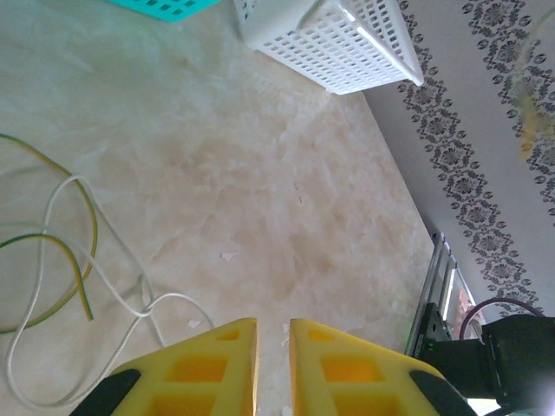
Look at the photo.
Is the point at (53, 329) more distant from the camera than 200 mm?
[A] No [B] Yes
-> [A]
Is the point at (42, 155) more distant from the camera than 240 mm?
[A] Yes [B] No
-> [B]
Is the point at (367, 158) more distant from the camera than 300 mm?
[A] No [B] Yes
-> [B]
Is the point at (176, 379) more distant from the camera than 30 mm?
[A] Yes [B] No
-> [A]
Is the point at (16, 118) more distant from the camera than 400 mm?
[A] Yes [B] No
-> [B]
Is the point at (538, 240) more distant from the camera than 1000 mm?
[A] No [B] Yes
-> [A]
